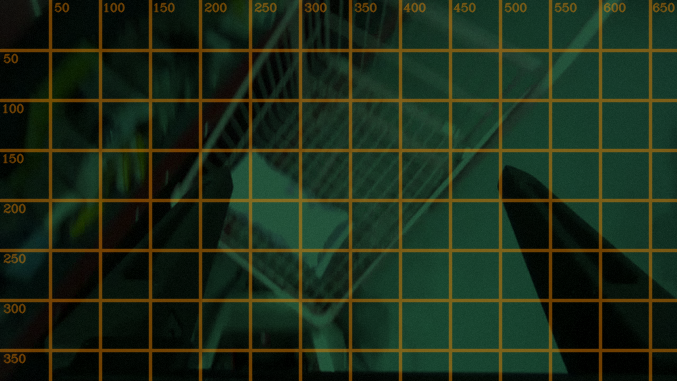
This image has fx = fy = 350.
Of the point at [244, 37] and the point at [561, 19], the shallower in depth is the point at [244, 37].
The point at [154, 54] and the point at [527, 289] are 48 inches apart.
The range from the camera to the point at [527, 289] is 43 inches.
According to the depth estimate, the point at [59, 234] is 33 inches from the camera.
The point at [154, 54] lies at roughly 33 inches from the camera.
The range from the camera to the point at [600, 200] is 45 inches.
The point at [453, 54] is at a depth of 51 inches.
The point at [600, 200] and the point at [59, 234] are 61 inches apart.
